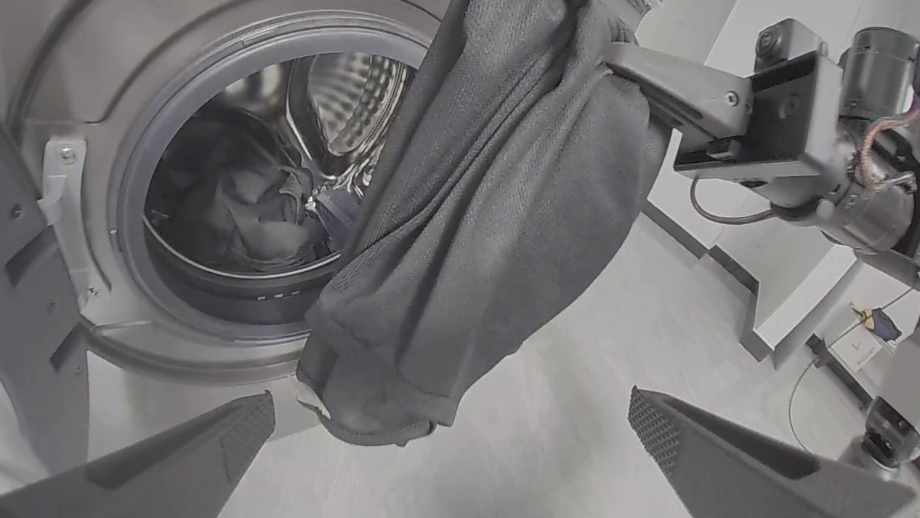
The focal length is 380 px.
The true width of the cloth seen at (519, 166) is 12.3 centimetres.
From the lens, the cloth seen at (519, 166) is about 15.6 centimetres away.
